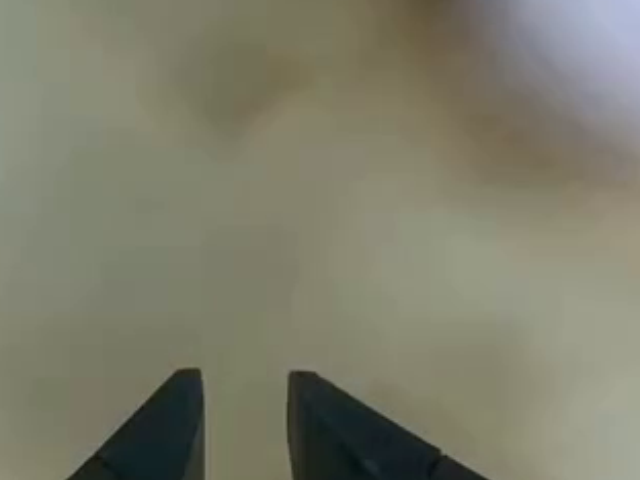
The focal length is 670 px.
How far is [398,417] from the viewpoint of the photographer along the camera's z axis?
0.14 m

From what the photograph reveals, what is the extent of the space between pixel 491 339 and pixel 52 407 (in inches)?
3.57

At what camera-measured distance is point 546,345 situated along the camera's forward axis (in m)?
0.14

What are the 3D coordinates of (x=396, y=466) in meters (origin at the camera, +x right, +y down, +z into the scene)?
(0.008, 0.025, 0.074)

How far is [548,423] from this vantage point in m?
0.14

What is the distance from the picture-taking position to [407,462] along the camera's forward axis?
7.5 cm

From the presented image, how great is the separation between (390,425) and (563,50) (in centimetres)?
9.6

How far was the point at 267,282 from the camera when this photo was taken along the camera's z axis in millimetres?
136

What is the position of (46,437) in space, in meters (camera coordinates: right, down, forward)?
(-0.056, 0.041, 0.128)

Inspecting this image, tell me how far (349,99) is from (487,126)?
28 millimetres

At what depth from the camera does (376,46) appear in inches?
5.64

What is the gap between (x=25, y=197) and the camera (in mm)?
130

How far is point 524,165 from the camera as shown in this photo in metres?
0.15

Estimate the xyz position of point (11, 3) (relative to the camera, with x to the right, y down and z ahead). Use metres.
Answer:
(-0.064, -0.050, 0.133)

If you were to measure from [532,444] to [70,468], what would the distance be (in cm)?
9.4

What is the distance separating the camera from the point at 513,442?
0.14 meters

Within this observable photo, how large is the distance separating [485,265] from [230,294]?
0.05 metres

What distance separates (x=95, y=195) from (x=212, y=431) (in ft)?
0.18
